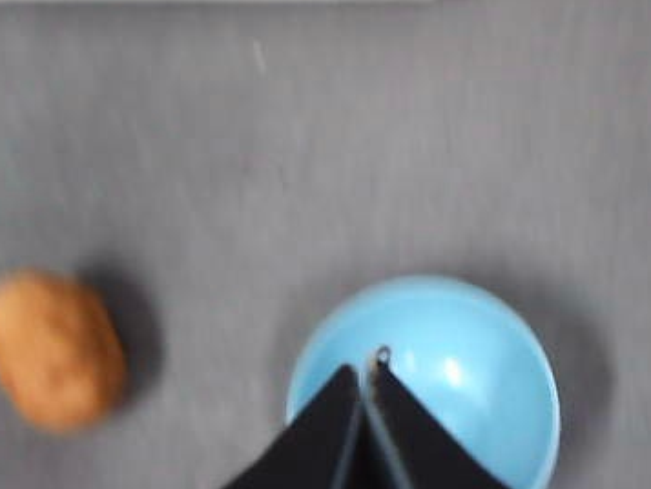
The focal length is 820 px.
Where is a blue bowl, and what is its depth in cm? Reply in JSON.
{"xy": [467, 354], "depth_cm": 39.1}
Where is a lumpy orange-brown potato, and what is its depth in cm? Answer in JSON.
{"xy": [57, 354], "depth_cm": 42.1}
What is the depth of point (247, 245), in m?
0.475
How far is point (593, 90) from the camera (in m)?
0.448
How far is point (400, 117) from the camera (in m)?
0.476
